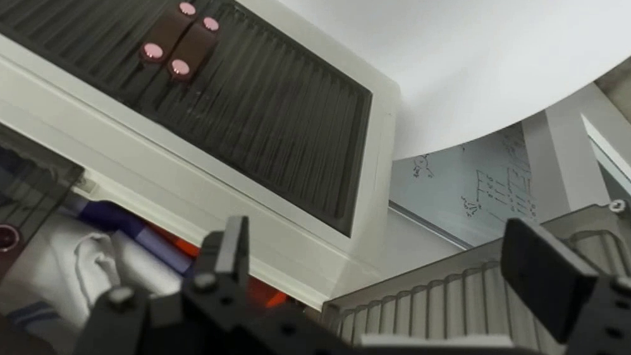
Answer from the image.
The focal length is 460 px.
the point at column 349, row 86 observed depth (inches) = 18.8
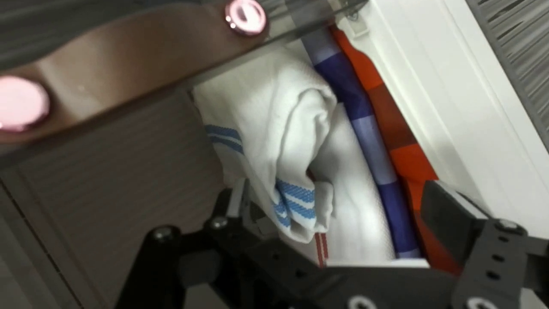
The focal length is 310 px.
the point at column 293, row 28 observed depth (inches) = 5.2
